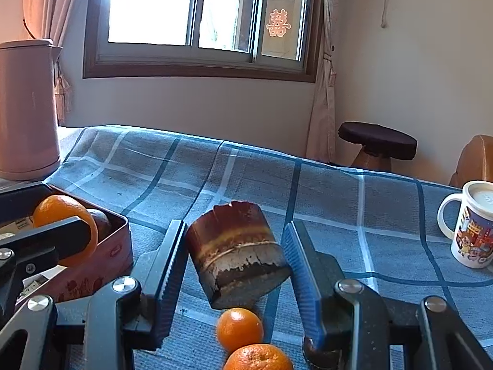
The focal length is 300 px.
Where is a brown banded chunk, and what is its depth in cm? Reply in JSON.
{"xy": [236, 253], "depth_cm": 9.4}
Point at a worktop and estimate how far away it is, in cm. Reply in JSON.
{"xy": [400, 234], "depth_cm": 36.6}
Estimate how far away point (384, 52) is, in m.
2.16
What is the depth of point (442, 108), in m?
1.90
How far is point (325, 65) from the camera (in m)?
2.30
